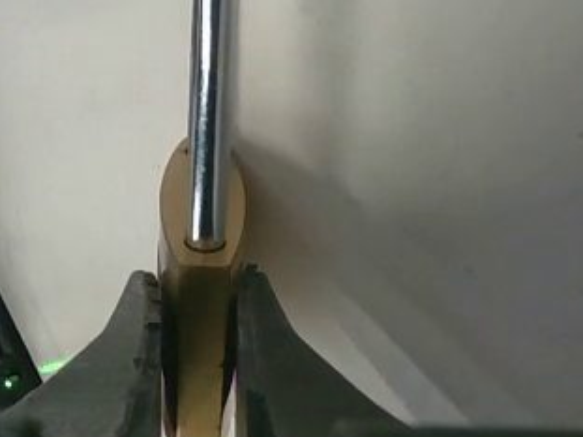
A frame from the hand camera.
What's the depth to the spot at pixel (19, 149)?
Answer:
About 32.3 cm.
Find the real distance, not the image one, between the spot at pixel (437, 291) and the spot at pixel (565, 295).
Answer:
About 2.4 cm.
Judging by depth only, is the spot at pixel (565, 295) nearer to the viewer than the spot at pixel (312, 257)? Reply YES or NO.
Answer:
YES.
